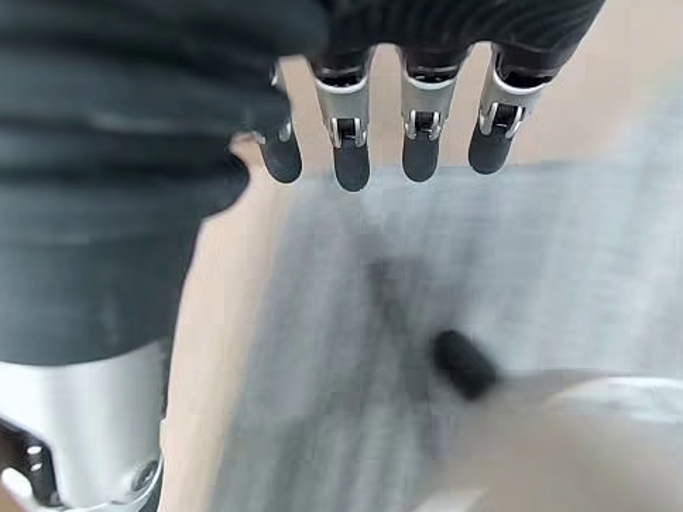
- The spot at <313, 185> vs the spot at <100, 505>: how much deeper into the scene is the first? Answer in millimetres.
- approximately 585 mm
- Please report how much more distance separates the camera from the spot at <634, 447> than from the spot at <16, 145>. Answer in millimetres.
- approximately 147 mm
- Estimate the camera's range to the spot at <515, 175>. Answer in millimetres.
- approximately 607 mm
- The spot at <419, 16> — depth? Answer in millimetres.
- approximately 69 mm
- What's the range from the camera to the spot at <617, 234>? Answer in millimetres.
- approximately 574 mm
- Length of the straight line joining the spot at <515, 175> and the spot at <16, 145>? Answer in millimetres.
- approximately 631 mm
